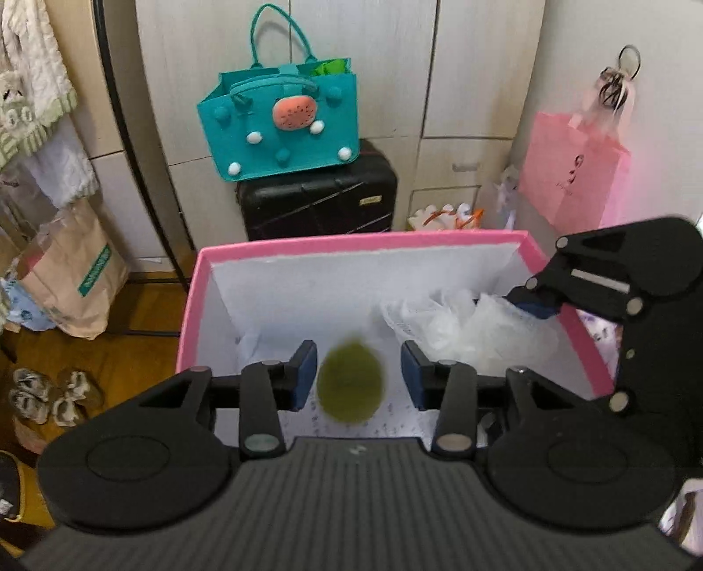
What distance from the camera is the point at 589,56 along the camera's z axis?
53.2 centimetres

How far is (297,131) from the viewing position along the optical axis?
0.581 meters

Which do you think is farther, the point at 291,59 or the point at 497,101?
the point at 497,101

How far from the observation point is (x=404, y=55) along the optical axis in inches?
26.43

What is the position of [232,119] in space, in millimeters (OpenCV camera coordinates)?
(-225, -277, 522)

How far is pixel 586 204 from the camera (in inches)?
23.44

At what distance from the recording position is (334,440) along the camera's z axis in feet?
0.196

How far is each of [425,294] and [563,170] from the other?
685mm

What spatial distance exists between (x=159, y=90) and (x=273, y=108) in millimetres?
348

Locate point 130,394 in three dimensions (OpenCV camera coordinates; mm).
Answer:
(-712, 388, 803)

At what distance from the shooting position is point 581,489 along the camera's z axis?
38 millimetres

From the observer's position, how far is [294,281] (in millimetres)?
198

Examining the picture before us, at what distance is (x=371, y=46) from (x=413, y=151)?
0.339 meters

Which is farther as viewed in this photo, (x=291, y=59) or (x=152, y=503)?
(x=291, y=59)

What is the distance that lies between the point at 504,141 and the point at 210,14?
0.912 m

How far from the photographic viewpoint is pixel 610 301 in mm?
107

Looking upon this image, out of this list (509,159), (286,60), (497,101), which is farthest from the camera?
(509,159)
